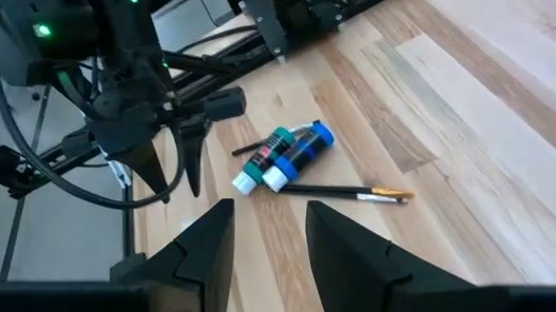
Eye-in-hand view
Q1. Left of the end effector or right of it, where's the thin paintbrush at [344, 192]?
a) left b) right
A1. b

Q2. What is the depth gap between the gripper fingertips and the thin paintbrush at [344, 192], along the approach direction only?
a) 26.2 cm b) 45.1 cm
A2. a

